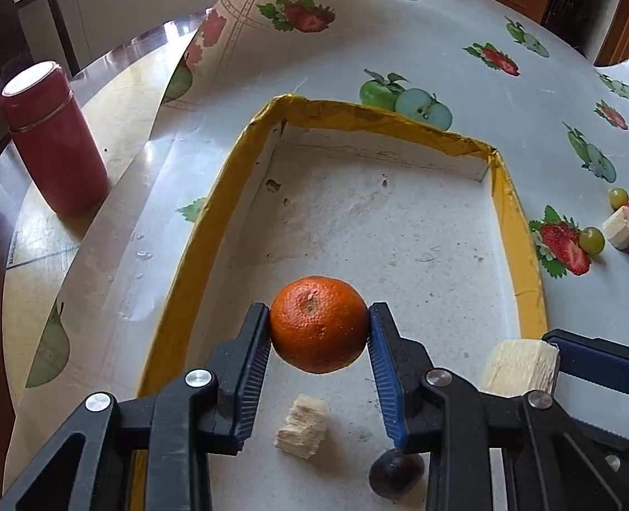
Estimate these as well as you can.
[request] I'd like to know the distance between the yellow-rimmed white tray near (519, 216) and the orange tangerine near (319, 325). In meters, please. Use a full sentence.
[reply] The distance from the yellow-rimmed white tray near (519, 216) to the orange tangerine near (319, 325) is 0.169 meters.
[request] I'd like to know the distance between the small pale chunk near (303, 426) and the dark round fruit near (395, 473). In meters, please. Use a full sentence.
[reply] The distance from the small pale chunk near (303, 426) to the dark round fruit near (395, 473) is 0.048 meters.
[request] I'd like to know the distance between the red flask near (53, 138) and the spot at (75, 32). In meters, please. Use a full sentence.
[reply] The distance from the red flask near (53, 138) to the spot at (75, 32) is 0.995 meters.
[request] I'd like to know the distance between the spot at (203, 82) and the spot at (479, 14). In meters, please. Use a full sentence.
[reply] The distance from the spot at (203, 82) to the spot at (479, 14) is 0.443 meters.
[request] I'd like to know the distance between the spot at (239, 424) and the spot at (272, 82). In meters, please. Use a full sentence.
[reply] The distance from the spot at (239, 424) to the spot at (272, 82) is 0.305 meters.
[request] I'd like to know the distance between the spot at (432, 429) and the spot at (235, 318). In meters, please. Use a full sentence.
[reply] The distance from the spot at (432, 429) to the spot at (235, 318) is 0.140 meters.
